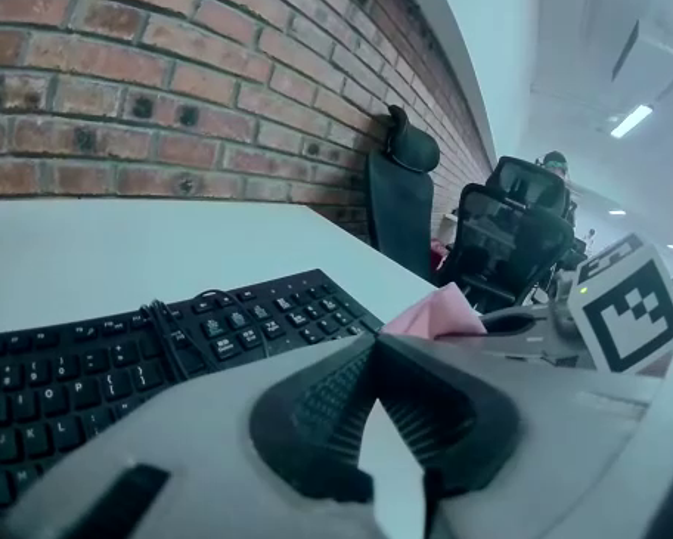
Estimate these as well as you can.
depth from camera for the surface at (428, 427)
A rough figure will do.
0.08 m
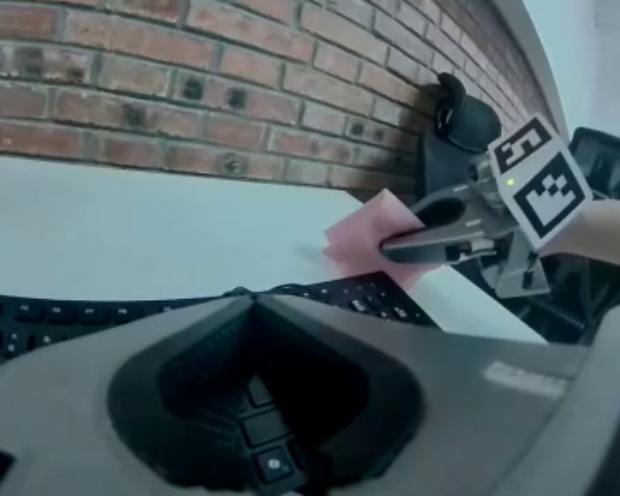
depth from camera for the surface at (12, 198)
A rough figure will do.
0.17 m
